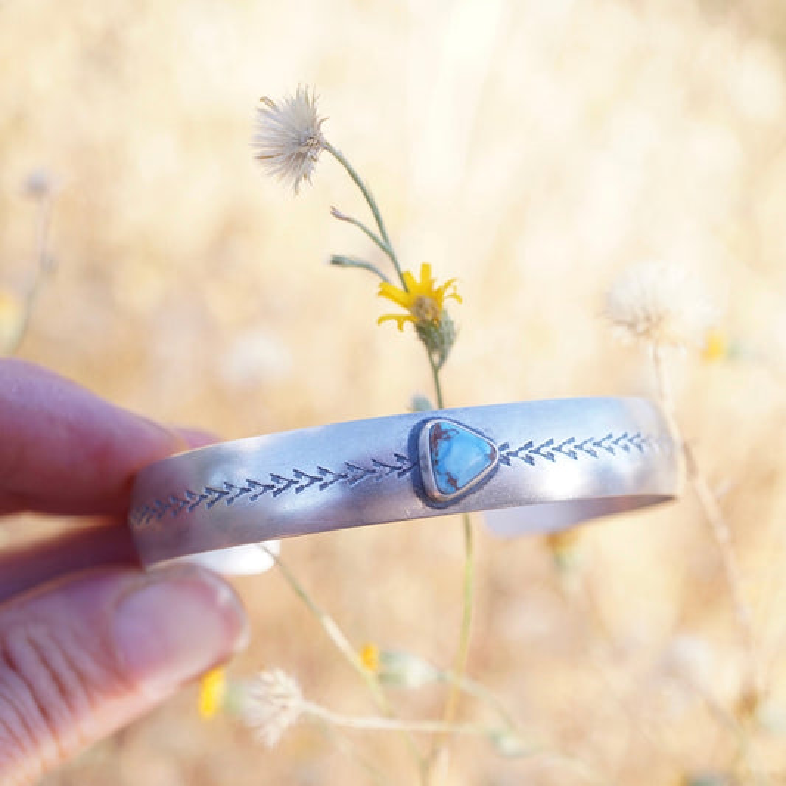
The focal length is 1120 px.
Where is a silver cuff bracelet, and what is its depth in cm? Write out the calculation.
Position in the image: (407, 474)
Endpoints: (133, 505), (673, 443)
Size in the image = √((673 − 133)² + (505 − 443)²) = 544 px
Real size ≈ 6.2 cm
Depth = focal length × real size / size in the image = 1120 × 6.2 / 544 = 12.8 cm
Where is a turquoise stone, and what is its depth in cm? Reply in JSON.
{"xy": [454, 459], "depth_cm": 12.3}
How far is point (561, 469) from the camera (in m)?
0.126
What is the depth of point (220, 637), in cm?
17.0
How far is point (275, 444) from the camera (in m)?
0.129
